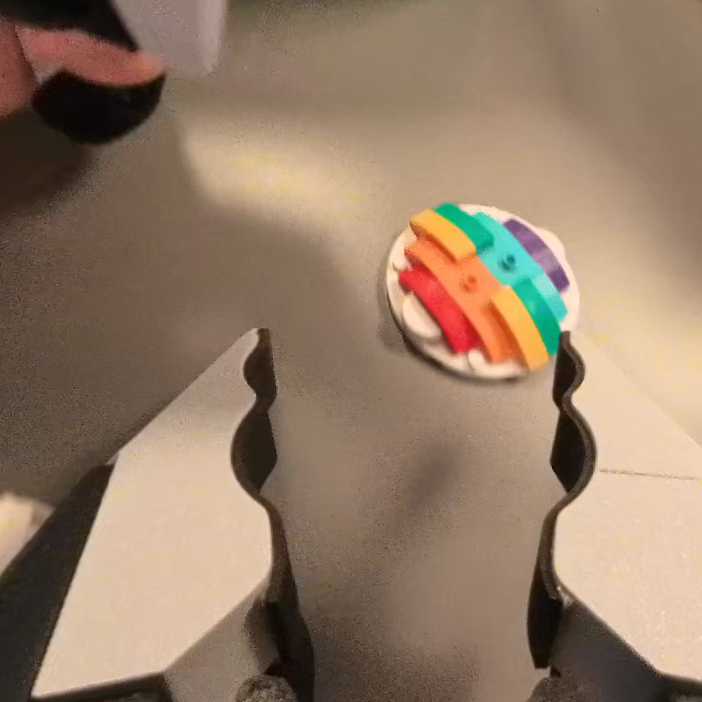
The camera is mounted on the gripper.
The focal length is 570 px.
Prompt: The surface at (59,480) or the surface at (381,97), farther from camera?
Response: the surface at (381,97)

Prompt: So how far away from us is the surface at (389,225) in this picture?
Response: 0.197 m

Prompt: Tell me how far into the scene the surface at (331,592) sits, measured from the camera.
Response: 0.142 m

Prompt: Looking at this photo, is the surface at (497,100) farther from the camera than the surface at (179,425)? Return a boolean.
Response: true

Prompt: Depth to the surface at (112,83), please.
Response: 0.157 m

